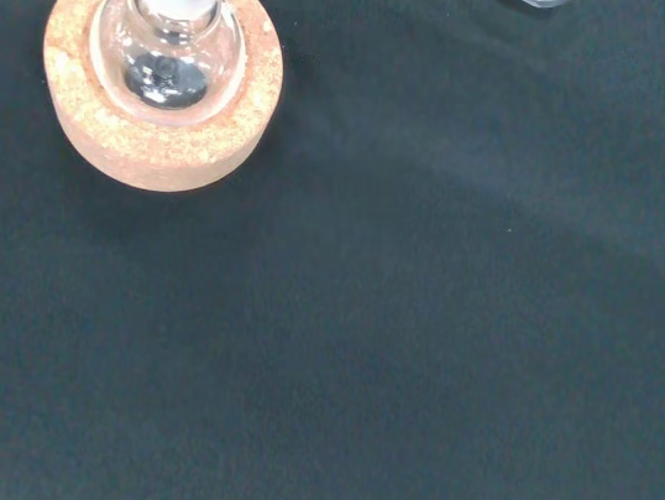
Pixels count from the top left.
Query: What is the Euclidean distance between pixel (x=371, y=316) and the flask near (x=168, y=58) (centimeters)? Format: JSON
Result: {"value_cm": 12}
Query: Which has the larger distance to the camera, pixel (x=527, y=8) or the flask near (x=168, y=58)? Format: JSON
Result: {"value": "pixel (x=527, y=8)"}
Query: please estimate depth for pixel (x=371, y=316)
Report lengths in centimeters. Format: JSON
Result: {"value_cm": 29}
